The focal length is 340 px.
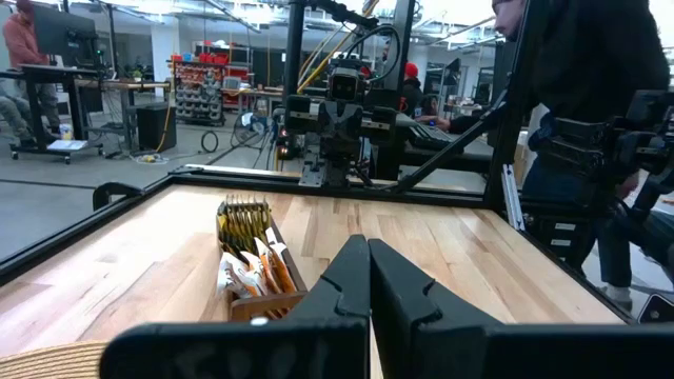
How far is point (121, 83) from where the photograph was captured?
3593mm

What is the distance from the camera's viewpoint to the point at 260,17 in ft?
13.410

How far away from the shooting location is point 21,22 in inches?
114.95

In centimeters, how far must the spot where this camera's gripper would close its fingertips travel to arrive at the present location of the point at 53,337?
31.3

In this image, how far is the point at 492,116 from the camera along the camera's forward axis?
2.266 feet

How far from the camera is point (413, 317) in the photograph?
62 mm

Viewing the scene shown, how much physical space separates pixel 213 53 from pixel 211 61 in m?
0.109

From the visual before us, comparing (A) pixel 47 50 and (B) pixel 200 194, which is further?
(A) pixel 47 50

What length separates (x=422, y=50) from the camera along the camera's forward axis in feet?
12.829

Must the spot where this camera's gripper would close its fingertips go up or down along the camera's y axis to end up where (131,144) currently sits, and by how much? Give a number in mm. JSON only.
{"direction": "up", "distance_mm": 510}

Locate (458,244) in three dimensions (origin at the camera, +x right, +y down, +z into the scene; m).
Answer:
(0.177, 0.078, 0.509)

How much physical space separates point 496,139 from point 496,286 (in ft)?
1.284

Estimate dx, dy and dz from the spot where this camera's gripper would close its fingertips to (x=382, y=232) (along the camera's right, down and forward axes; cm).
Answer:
(5.5, 4.1, 41.1)

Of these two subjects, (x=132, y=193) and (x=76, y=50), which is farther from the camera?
(x=76, y=50)

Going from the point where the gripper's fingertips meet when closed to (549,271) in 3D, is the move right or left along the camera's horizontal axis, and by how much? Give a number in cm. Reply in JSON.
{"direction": "right", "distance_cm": 27.5}

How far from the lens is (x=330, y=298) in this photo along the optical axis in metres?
0.066

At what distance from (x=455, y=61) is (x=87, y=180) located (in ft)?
12.071

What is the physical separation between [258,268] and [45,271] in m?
0.231

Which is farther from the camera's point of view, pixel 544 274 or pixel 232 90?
pixel 232 90

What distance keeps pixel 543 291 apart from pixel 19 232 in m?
2.525

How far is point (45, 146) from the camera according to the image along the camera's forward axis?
3.193 meters

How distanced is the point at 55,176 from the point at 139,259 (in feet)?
10.079

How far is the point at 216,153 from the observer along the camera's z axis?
3.443 m

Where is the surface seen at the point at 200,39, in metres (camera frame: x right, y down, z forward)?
(-1.722, -1.891, 4.182)

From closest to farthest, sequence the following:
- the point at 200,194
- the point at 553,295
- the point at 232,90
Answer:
the point at 553,295 < the point at 200,194 < the point at 232,90

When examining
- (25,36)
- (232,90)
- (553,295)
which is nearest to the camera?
(553,295)

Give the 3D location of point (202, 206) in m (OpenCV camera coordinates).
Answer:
(-0.214, 0.022, 0.530)
